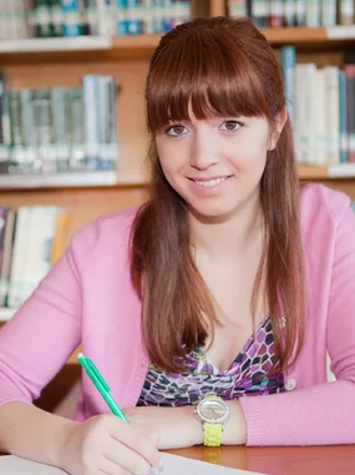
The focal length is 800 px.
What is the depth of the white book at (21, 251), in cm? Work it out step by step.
Endpoints: (23, 206), (16, 308)
Real size ≈ 32.0 cm
Size in the image = √((23 − 16)² + (308 − 206)²) = 102 px
Distance = focal length × real size / size in the image = 800 × 32.0 / 102 = 251.0 cm
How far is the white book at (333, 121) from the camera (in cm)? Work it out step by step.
Endpoints: (331, 66), (335, 163)
Real size ≈ 29.2 cm
Size in the image = √((335 − 331)² + (163 − 66)²) = 97 px
Distance = focal length × real size / size in the image = 800 × 29.2 / 97 = 240.8 cm
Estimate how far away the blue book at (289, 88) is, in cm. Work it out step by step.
Endpoints: (292, 45), (290, 119)
Real size ≈ 22.2 cm
Size in the image = √((292 − 290)² + (119 − 45)²) = 74 px
Distance = focal length × real size / size in the image = 800 × 22.2 / 74 = 240.0 cm
